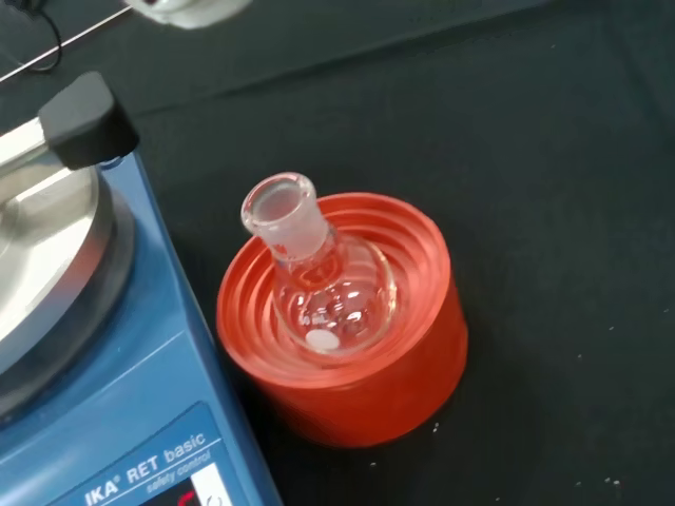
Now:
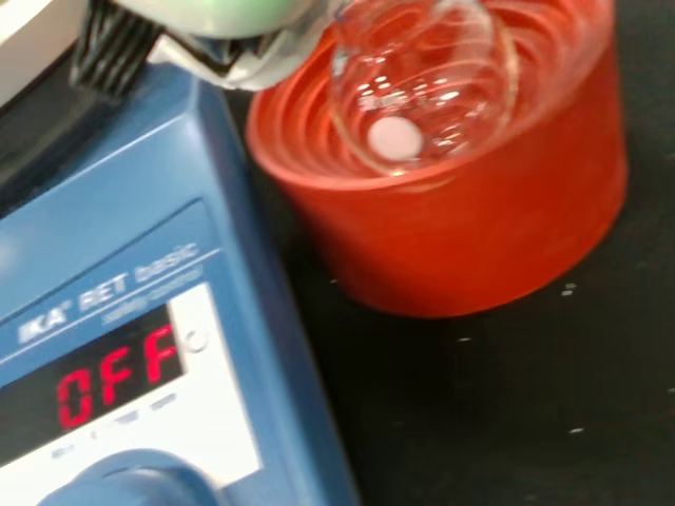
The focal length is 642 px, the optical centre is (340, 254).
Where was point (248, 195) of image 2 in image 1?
[227, 382]
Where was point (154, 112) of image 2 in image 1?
[152, 317]
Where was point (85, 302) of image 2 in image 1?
[131, 476]
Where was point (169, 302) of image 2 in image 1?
[191, 476]
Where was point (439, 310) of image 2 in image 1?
[354, 443]
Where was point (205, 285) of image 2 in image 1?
[214, 464]
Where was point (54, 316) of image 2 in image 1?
[109, 487]
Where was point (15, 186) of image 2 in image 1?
[54, 380]
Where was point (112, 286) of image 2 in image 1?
[148, 465]
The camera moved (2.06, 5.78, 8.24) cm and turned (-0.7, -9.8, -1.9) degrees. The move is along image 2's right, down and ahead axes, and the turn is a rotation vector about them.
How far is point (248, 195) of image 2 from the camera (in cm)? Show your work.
Match in image 1: (227, 382)
Lens distortion: small
With the camera's turn undone = (227, 382) rotated by (0.7, 9.8, 1.9) degrees = (334, 370)
Parallax in y = 370 − 195 = 175 px
Pixels from centre = 370 − 254 = 116 px
Depth = (focal length × move down − pixels from centre × move ahead) ÷ parallax = (642 × 5.78 − 116 × 8.24) ÷ 175 = (3710.76 − 955.84) ÷ 175 = 2754.92 ÷ 175 = 15.7 cm
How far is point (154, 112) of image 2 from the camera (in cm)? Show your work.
Match in image 1: (152, 317)
Lens distortion: small
With the camera's turn undone = (152, 317) rotated by (0.7, 9.8, 1.9) degrees = (265, 303)
Parallax in y = 303 − 112 = 191 px
Pixels from centre = 303 − 254 = 49 px
Depth = (focal length × move down − pixels from centre × move ahead) ÷ parallax = (642 × 5.78 − 49 × 8.24) ÷ 191 = (3710.76 − 403.76) ÷ 191 = 3307 ÷ 191 = 17.3 cm
